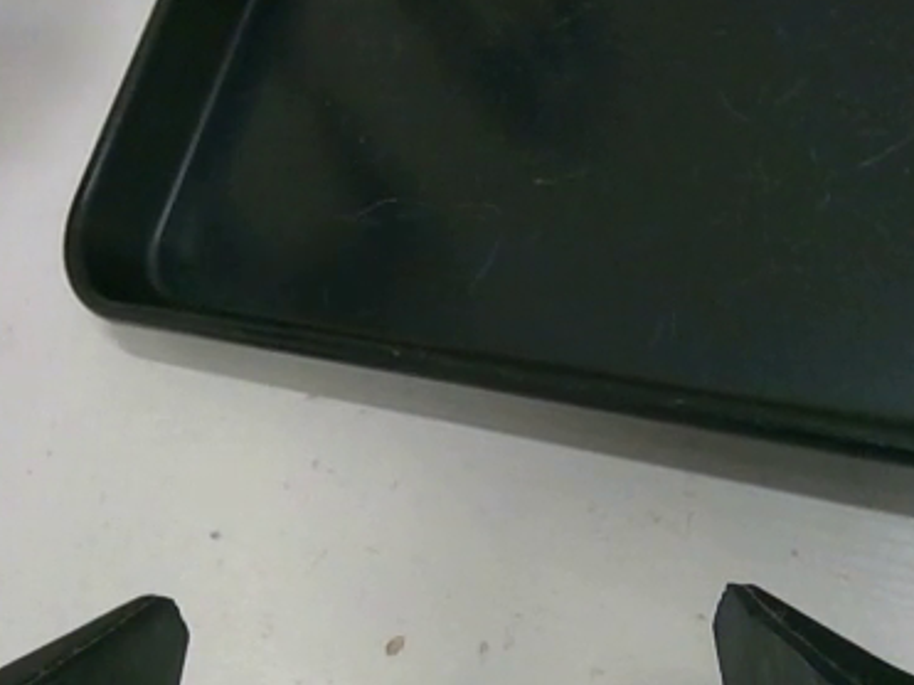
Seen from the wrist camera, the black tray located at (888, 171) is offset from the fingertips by 0.100 m right.
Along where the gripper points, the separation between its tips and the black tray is 0.117 m.
